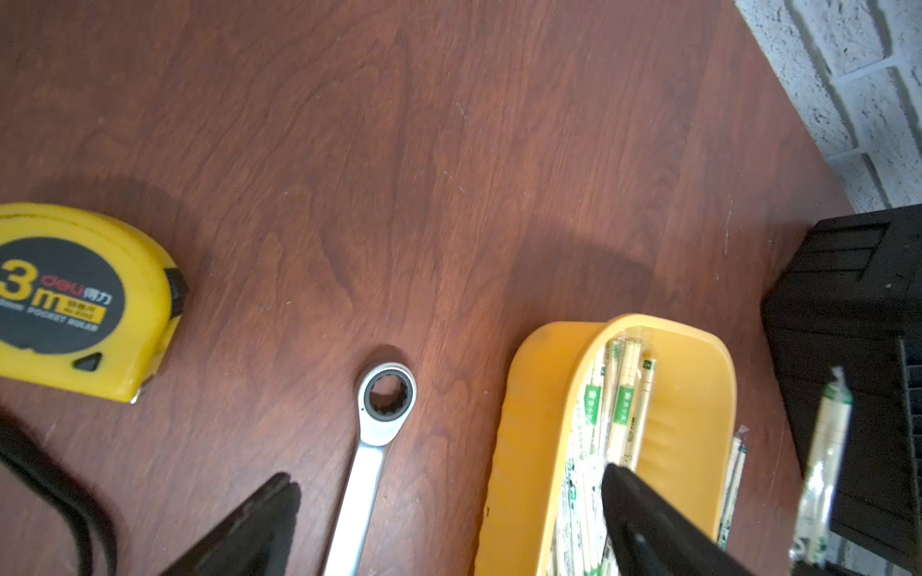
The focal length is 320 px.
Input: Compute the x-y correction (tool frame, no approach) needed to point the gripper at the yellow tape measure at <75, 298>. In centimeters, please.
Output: left by 11.6 centimetres; up by 4.2 centimetres
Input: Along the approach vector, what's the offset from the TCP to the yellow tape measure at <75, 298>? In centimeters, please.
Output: 2.4 centimetres
